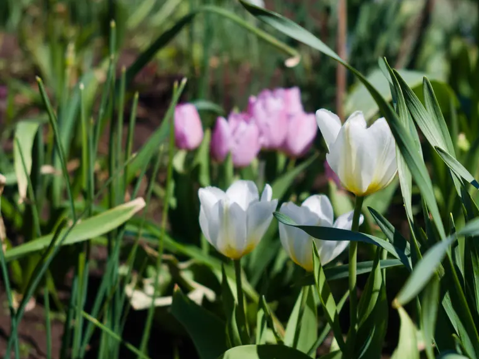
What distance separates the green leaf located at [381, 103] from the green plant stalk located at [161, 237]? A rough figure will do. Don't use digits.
two hundred sixty-six millimetres
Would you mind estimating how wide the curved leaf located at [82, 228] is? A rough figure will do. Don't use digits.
sixteen millimetres
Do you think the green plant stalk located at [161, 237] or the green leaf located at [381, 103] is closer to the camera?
the green leaf
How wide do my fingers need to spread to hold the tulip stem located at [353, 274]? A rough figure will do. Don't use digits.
five millimetres
